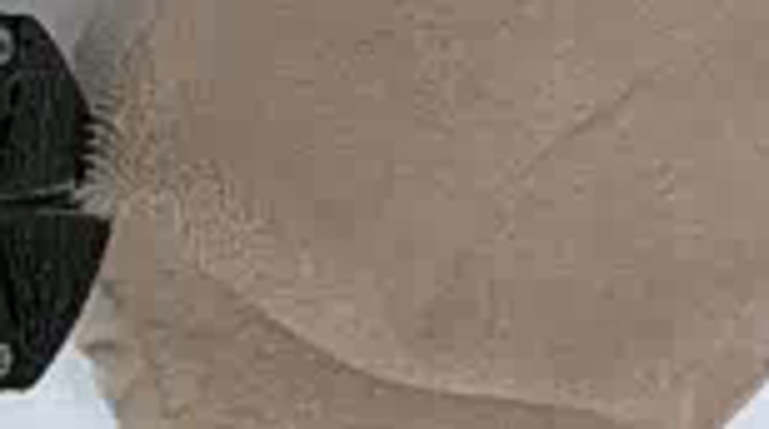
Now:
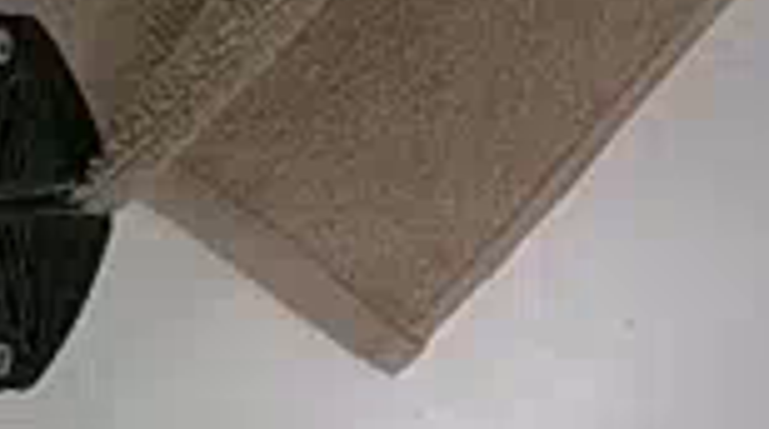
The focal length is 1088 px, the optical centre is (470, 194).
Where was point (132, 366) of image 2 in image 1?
out of view
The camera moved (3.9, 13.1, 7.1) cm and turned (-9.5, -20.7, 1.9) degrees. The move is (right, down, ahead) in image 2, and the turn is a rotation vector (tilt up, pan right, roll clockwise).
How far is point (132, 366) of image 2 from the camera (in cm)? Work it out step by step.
In image 1: out of view, so can't triangulate
Depth ≈ 31.4 cm
